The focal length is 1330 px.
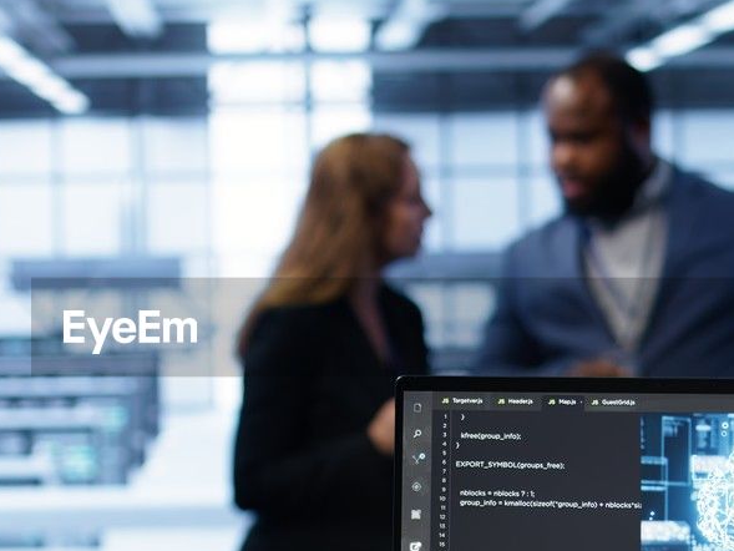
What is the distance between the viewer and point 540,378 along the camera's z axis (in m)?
1.09

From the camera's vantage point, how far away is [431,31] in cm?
547

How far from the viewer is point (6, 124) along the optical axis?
488 centimetres

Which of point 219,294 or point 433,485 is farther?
point 219,294

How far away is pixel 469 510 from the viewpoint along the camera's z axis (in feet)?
3.51

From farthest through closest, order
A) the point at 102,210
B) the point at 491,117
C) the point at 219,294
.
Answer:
the point at 491,117
the point at 102,210
the point at 219,294

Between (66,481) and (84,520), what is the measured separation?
343 centimetres

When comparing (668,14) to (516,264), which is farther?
(668,14)

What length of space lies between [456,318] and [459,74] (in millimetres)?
3257

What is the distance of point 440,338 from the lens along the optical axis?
7.67 ft

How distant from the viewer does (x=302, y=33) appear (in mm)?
4436

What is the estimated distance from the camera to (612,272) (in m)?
1.60

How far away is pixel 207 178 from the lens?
3.85m

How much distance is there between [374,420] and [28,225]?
2657 mm

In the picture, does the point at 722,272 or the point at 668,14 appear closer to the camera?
the point at 722,272

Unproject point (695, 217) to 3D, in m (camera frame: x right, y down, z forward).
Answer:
(0.38, -0.07, 1.58)

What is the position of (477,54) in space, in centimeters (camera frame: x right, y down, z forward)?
(51, -102, 626)

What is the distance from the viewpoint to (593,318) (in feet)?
5.17

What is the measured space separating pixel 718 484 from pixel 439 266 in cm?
236

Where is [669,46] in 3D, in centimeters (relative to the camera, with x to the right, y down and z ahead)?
(160, -121, 728)

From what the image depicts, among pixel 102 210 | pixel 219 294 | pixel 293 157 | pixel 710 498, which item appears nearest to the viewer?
pixel 710 498

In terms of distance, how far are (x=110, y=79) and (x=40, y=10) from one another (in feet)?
4.78

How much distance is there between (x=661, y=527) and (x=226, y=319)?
0.90 meters
